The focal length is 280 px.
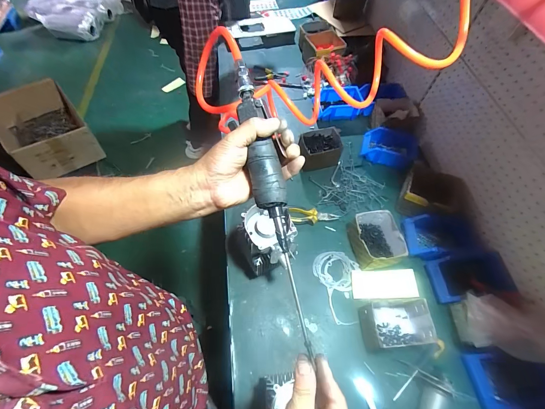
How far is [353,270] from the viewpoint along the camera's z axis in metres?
0.809

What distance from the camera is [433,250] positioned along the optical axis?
30.68 inches

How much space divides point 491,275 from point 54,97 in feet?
5.984

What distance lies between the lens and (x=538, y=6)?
36.0 centimetres

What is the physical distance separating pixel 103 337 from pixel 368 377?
0.669m

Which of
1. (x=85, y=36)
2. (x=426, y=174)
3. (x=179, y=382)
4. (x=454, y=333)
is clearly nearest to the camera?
(x=179, y=382)

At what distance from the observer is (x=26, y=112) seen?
124.7 centimetres

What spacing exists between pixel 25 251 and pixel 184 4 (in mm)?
1159

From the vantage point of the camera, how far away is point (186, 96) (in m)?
2.039

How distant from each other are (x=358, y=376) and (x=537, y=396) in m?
0.395

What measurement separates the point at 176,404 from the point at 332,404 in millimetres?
173

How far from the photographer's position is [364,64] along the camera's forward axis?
124.0 centimetres

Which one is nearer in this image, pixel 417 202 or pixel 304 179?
pixel 417 202

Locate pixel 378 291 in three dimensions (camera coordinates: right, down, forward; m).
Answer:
(0.295, 0.242, 0.766)

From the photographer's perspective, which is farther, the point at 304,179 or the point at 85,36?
the point at 85,36

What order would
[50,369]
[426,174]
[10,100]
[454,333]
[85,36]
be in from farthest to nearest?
[85,36] → [10,100] → [426,174] → [454,333] → [50,369]

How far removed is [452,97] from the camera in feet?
2.946

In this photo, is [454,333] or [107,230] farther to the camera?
[454,333]

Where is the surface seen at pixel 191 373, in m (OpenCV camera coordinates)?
(-0.107, 0.224, 0.368)

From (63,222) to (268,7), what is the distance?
63.42 inches

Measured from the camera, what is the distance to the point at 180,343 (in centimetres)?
36.1

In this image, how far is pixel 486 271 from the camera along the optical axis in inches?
31.41

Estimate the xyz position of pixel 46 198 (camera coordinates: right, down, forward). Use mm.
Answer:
(-259, -7, 317)
